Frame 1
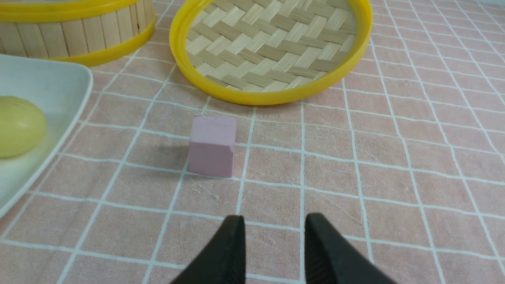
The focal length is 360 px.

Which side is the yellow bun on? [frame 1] Left
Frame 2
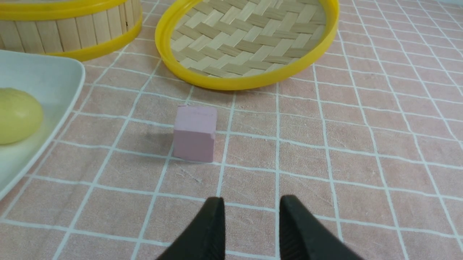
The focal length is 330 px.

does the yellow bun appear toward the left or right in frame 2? Left
